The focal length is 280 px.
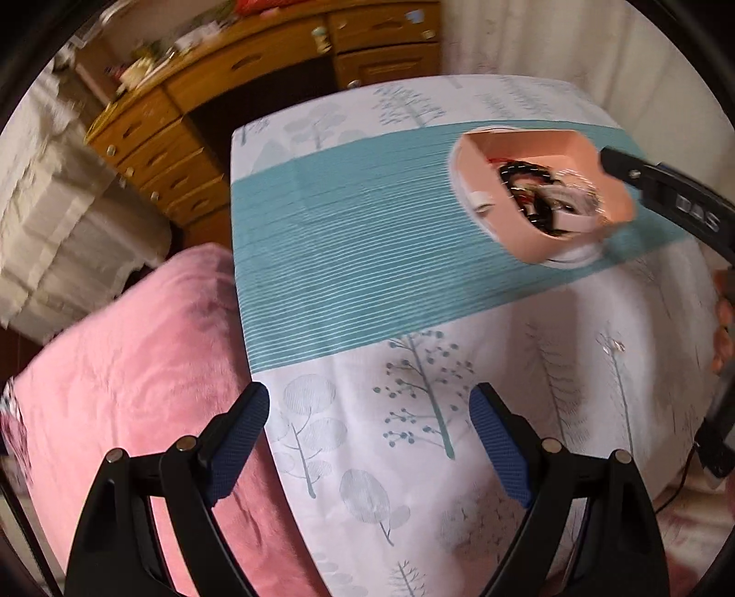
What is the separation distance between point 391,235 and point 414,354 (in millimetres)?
108

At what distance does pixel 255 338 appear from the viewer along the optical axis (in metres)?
0.237

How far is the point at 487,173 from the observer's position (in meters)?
0.205

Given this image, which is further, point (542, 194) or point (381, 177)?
point (381, 177)

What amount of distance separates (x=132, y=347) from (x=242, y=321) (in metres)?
0.356

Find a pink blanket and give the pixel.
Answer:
(115, 368)

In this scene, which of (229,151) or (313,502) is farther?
(229,151)

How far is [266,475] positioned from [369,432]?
0.792ft

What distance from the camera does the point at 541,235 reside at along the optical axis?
182 mm

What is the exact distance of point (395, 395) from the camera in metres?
0.213

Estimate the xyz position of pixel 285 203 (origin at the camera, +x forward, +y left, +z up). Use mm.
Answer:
(273, 84, 114)

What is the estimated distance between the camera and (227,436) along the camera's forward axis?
77 mm

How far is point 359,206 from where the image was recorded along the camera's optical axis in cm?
26.2

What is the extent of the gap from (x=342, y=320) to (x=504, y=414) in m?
0.165

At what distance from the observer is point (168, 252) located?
1.011m

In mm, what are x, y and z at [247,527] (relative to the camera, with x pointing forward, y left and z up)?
(310, 180, -329)

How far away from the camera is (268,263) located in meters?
0.257

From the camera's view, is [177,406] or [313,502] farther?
[177,406]
